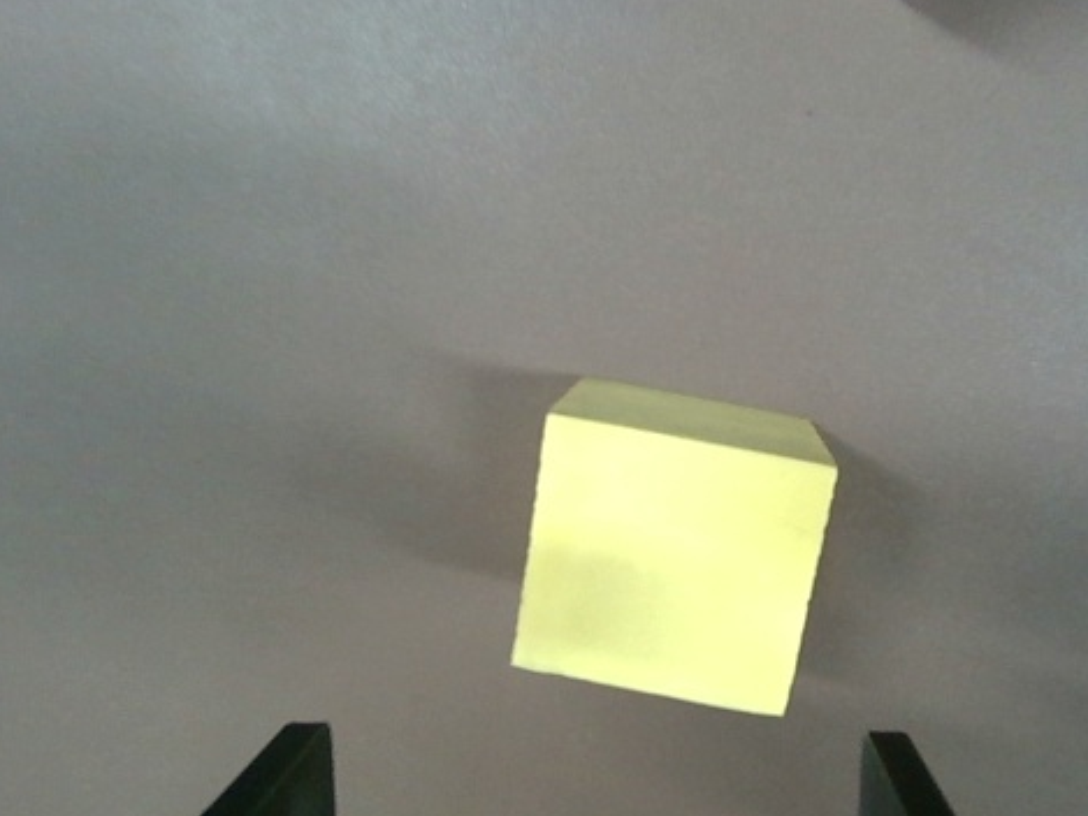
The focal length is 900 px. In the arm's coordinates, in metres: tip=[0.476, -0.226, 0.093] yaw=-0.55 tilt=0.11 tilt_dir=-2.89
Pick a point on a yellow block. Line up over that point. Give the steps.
Yellow block: pixel (676, 576)
Going straight down, the gripper lands at: (621, 680)
Gap right in the picture: about 0.013 m
Gap up in the picture: about 0.025 m
Picture right, in the arm's axes = (cos(yaw), sin(yaw)) = (cos(-0.55), sin(-0.55)) = (0.853, -0.523)
Picture up, in the arm's axes = (-sin(yaw), cos(yaw)) = (0.523, 0.853)
Move = gap right * picture right + gap up * picture up = 0.013 * (0.853, -0.523) + 0.025 * (0.523, 0.853) = (0.024, 0.015) m
Target = tip + move = (0.476, -0.226) + (0.024, 0.015) = (0.500, -0.211) m
Distance to move = sqrt(0.024^2 + 0.015^2) = 0.028 m
Lined up before moving (within 0.02 m)? 0.028 >= 0.02, so no
